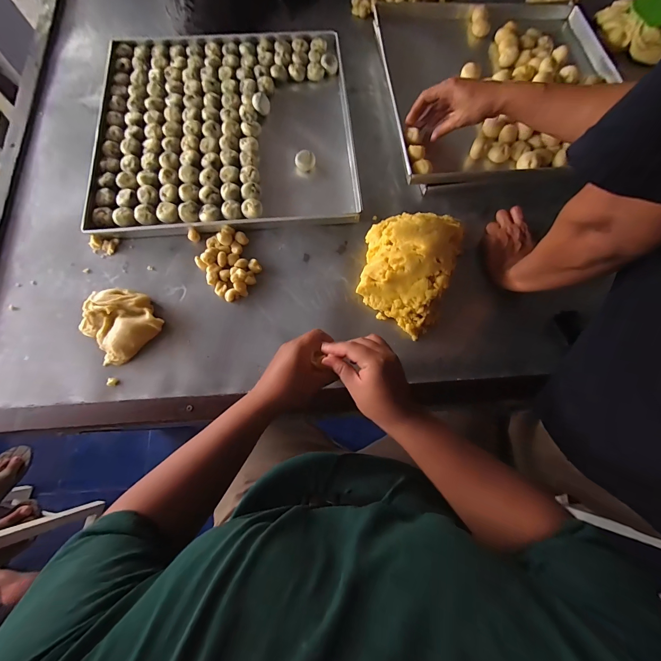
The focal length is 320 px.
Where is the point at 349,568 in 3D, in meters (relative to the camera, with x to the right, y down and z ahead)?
(0.014, 0.176, 0.232)

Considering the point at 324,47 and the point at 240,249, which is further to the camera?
the point at 324,47

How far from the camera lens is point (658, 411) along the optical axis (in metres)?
0.331

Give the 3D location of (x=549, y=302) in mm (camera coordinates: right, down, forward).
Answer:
(380, -48, 545)

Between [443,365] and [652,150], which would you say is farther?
[443,365]

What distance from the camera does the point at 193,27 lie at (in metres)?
0.710

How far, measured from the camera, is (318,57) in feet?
2.332

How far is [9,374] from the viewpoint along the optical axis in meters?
0.509

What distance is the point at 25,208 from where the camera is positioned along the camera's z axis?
60.5cm

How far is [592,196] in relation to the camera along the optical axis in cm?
30.1

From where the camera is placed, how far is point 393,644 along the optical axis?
18.4cm

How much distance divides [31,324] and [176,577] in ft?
1.788

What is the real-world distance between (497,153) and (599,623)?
0.683 m

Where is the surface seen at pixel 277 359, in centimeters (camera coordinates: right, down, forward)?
(-7.3, 4.0, 43.4)

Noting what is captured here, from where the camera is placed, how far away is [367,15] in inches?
30.97

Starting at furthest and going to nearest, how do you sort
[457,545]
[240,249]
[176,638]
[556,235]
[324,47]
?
[324,47] → [240,249] → [556,235] → [457,545] → [176,638]

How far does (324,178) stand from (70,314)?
53.3 centimetres

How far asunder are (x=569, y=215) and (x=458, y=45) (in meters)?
0.706

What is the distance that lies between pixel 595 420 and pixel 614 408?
30 mm

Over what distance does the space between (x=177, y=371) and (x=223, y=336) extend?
0.296 feet

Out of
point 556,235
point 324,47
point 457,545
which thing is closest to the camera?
point 457,545

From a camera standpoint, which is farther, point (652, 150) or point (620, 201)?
point (620, 201)

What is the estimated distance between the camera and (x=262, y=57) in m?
0.708
